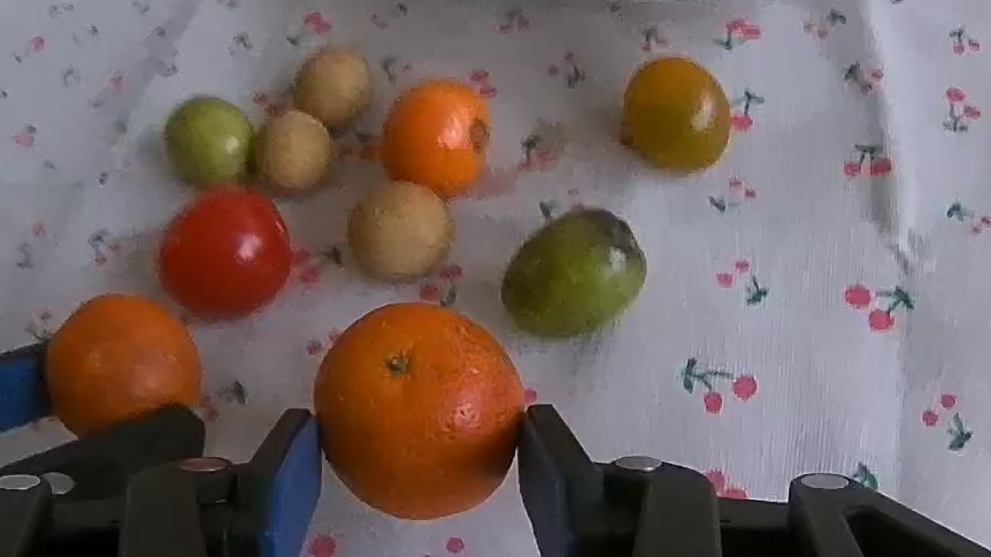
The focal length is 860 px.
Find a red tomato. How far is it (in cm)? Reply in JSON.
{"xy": [224, 252], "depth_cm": 21.8}
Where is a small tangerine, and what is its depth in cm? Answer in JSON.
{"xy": [436, 137], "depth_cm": 22.4}
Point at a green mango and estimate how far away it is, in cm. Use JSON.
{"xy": [575, 273], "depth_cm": 18.5}
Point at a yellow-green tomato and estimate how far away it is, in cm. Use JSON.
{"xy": [674, 113], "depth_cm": 21.5}
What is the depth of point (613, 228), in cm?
18.9
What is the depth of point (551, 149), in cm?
24.4
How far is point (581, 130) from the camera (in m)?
0.245
